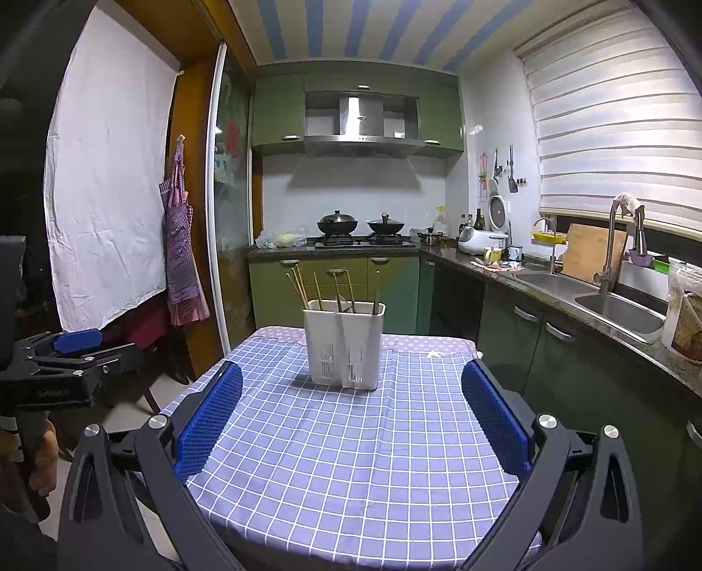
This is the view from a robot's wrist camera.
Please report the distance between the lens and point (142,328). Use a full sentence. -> Looking through the camera, point (142,328) is about 1.16 meters away.
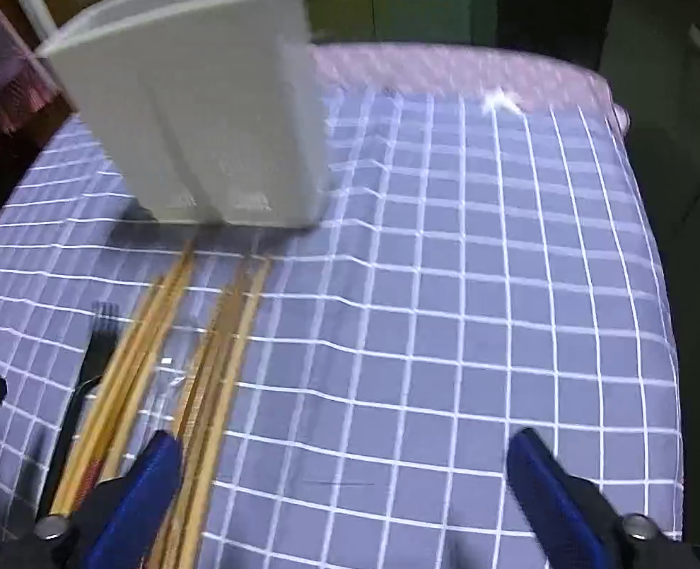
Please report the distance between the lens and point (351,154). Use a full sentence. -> Looking through the camera, point (351,154) is about 0.31 meters away.
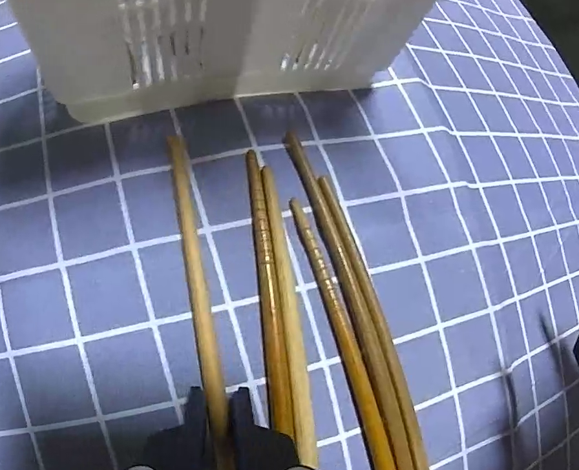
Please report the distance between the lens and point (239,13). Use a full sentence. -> Looking through the camera, point (239,13) is about 0.11 meters away.
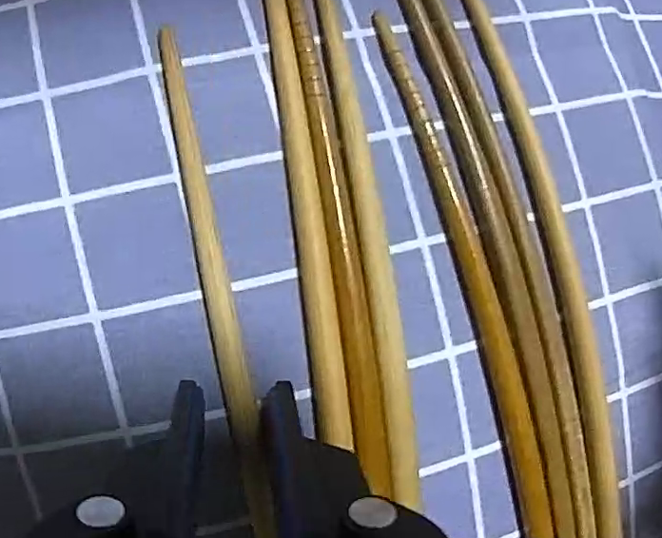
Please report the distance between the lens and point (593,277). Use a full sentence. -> Looking through the camera, point (593,277) is about 0.15 meters away.
